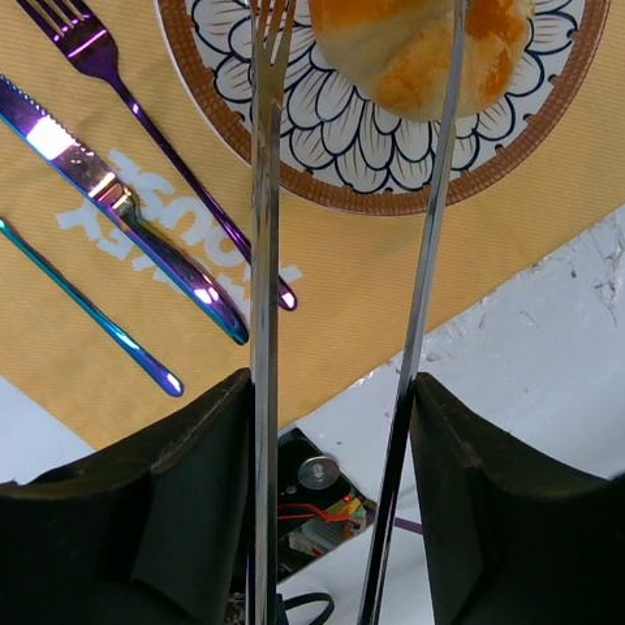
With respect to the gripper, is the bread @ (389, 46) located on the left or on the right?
right

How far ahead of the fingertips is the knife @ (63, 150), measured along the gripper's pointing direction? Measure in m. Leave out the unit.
0.145

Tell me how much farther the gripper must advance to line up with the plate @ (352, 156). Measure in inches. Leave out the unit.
6.1

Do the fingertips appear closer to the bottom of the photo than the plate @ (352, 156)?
yes

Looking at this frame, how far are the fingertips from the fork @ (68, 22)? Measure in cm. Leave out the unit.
21.6

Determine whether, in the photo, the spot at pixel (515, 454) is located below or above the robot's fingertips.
below

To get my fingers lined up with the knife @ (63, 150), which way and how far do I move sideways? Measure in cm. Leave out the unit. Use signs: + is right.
-14.2

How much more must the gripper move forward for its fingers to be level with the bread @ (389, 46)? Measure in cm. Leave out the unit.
14.4

